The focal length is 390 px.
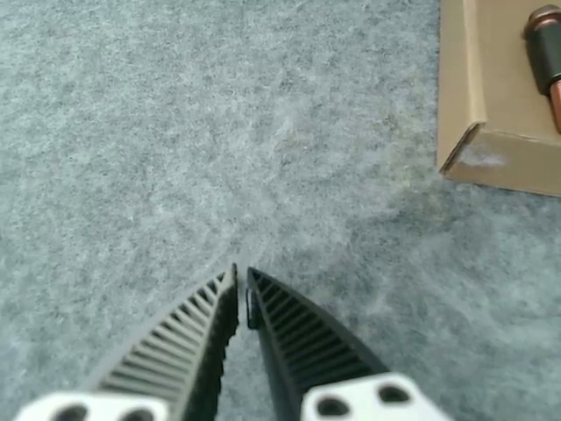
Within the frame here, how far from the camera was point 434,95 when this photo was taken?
202mm

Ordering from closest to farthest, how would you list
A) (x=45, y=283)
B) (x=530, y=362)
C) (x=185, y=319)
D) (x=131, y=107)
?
1. (x=185, y=319)
2. (x=530, y=362)
3. (x=45, y=283)
4. (x=131, y=107)

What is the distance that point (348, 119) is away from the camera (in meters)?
0.198

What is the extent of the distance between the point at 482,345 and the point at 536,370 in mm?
20

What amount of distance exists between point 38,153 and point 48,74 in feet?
0.175

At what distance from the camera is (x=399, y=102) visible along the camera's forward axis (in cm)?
20.1

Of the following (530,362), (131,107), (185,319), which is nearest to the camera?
(185,319)

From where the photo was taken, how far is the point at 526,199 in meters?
0.176

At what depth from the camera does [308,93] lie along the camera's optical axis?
0.207 m

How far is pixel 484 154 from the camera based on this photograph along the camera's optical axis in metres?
0.163

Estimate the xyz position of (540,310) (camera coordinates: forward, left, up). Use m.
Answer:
(0.156, -0.103, -0.039)

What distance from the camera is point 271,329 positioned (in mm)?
100

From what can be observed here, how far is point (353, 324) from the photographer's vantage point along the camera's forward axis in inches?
6.17

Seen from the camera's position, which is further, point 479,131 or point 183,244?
point 183,244

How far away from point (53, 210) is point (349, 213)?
0.448 ft

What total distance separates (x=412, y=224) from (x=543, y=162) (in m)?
0.056

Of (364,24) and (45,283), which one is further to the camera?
(364,24)

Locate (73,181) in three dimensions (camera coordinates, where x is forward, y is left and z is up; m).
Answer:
(0.191, 0.099, 0.015)

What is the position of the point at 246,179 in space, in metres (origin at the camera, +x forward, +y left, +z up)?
(0.187, 0.015, 0.015)

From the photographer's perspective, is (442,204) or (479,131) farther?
(442,204)

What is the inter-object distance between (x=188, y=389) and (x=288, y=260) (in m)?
0.092

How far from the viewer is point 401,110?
0.653 feet

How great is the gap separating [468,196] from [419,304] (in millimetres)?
56
